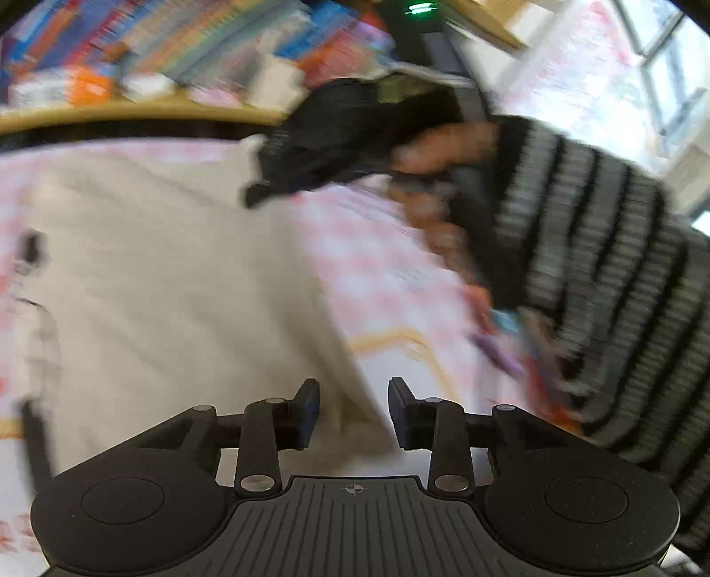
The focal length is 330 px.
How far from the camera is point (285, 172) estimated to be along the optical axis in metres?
0.185

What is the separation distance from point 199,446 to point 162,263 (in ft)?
0.715

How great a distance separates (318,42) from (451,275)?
0.395 metres

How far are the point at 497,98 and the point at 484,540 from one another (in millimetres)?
654

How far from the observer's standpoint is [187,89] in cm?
34.7

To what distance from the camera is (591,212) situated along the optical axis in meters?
0.114

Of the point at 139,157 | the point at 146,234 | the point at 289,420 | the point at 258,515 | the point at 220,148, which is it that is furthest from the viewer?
the point at 220,148

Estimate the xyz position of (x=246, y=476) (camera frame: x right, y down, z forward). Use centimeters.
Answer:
(-2.3, 3.6, 6.2)

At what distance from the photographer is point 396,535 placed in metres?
0.045

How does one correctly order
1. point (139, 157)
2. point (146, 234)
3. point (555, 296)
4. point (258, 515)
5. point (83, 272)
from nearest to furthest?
point (258, 515)
point (555, 296)
point (83, 272)
point (146, 234)
point (139, 157)

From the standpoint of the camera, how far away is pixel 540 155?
0.394ft

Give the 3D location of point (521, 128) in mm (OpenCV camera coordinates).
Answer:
(76, -82, 123)

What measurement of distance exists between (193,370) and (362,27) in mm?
511

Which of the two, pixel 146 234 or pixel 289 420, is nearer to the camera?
pixel 289 420

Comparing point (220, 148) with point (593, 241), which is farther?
point (220, 148)

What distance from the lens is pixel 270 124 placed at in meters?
0.418

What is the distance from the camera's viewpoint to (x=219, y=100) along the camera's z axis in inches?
14.30

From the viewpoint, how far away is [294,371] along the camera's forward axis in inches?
9.42

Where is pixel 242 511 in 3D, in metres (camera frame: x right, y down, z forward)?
(-0.020, 0.037, 0.049)

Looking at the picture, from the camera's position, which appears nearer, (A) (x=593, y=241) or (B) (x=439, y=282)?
(A) (x=593, y=241)

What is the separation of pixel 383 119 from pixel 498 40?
1.751ft

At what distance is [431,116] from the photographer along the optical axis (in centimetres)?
13.3

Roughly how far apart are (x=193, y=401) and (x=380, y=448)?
13.8 cm
